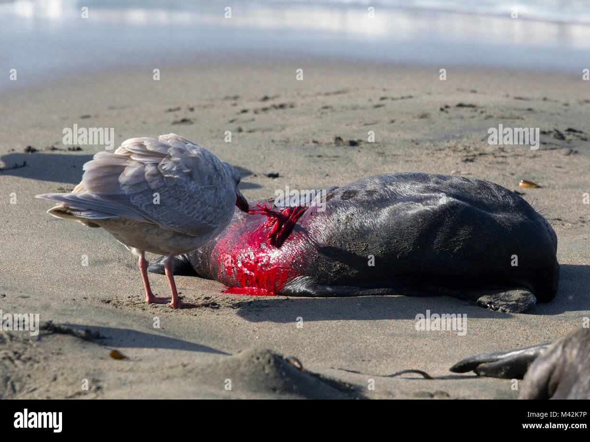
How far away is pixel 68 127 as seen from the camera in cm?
961

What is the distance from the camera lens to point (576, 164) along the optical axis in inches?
298

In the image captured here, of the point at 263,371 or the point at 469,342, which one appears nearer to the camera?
the point at 263,371

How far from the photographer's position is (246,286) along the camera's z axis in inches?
187

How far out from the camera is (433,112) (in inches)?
364

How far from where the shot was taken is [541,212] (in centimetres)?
591

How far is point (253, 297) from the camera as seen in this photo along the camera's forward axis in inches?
181

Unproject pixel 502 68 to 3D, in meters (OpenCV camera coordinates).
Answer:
(4.46, -3.27, 13.47)

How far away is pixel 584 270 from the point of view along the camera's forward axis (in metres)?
4.97

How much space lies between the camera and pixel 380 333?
156 inches

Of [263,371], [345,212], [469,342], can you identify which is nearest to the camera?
[263,371]

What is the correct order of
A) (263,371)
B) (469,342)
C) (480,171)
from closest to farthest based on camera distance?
(263,371) → (469,342) → (480,171)

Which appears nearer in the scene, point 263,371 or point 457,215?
point 263,371

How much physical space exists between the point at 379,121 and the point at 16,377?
7.11 m

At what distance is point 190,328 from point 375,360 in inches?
44.9

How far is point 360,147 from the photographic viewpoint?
8118 millimetres

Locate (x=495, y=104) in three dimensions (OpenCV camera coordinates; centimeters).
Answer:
(304, -177, 954)

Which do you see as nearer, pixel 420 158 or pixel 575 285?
pixel 575 285

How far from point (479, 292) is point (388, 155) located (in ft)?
12.1

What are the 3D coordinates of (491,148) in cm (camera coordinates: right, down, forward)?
(251, -93, 799)

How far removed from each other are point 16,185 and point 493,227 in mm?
5045

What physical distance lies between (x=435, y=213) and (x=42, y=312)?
2.60 m

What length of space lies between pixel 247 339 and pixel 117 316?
0.81 m
